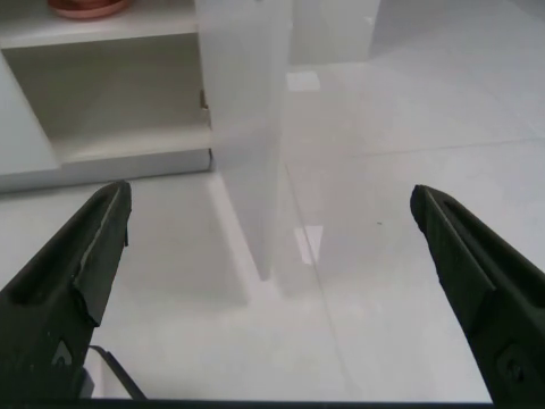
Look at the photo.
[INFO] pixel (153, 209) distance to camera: 90 centimetres
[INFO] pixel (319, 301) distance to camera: 77 centimetres
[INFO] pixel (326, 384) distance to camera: 67 centimetres
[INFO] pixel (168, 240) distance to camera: 85 centimetres
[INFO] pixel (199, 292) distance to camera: 77 centimetres
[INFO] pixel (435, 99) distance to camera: 123 centimetres
